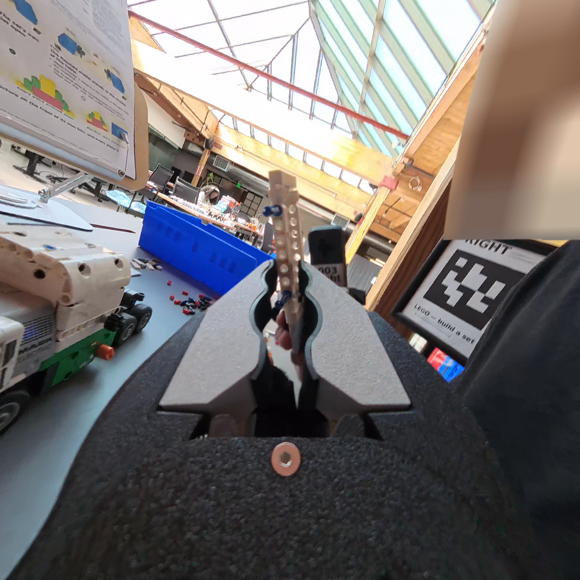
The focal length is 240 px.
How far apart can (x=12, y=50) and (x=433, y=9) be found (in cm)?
488.7

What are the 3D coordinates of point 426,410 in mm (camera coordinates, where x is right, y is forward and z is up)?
(35, 63, -31)

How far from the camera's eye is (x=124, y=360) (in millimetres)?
224

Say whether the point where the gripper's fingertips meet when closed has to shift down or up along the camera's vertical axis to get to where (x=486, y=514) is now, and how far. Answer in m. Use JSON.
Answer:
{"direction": "down", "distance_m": 0.056}

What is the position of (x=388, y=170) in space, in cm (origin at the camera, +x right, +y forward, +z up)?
(195.9, 484.9, 238.1)

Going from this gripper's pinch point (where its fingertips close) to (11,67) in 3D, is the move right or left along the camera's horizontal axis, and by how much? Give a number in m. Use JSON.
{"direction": "left", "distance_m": 0.385}

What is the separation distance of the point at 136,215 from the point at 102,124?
2.778 metres

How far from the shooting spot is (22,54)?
34.7 centimetres

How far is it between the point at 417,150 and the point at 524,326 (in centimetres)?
486.6

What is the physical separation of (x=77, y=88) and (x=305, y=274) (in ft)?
1.881

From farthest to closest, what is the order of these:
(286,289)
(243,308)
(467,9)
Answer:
(467,9), (286,289), (243,308)

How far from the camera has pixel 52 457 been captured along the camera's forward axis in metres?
0.135

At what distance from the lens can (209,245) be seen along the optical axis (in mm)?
501

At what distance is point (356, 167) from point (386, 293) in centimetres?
493.7

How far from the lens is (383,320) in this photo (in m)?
0.093

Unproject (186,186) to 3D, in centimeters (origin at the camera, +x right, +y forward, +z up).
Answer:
(-167.2, 393.3, 166.8)

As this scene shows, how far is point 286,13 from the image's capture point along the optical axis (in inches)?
190.09

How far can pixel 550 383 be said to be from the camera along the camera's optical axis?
0.642 ft

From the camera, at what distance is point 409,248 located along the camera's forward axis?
0.801 m

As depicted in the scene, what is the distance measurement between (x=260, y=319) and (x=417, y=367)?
5.8 centimetres

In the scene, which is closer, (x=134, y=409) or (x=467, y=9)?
(x=134, y=409)

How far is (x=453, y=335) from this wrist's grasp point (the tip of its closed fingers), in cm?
60.1

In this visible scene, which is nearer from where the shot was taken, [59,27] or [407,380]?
[407,380]

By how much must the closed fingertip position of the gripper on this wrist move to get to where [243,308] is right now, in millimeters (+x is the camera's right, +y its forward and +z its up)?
(-18, -56, -22)

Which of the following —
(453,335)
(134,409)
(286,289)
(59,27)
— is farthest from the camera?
(453,335)

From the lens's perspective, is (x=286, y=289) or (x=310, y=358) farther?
(x=286, y=289)

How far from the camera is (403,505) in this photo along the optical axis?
0.143 ft
